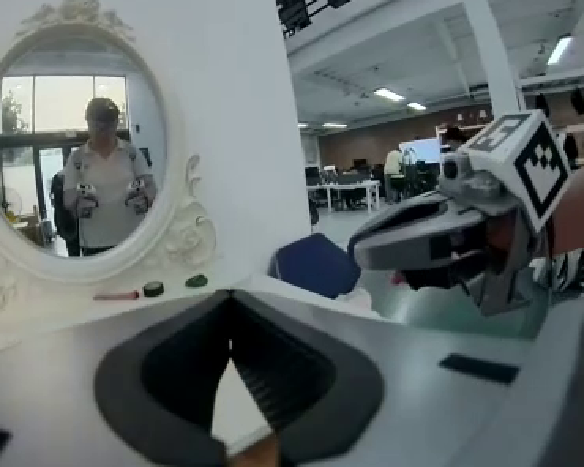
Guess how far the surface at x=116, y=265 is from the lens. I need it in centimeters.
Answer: Roughly 46.7 cm.
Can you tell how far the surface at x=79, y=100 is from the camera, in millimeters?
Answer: Roughly 348 mm.
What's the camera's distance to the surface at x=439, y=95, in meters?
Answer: Roughly 4.637 m.
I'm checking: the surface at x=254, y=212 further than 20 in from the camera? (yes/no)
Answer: Yes.
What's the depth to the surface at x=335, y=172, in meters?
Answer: Roughly 5.550 m.
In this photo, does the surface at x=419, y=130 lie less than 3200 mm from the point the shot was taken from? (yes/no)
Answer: No.
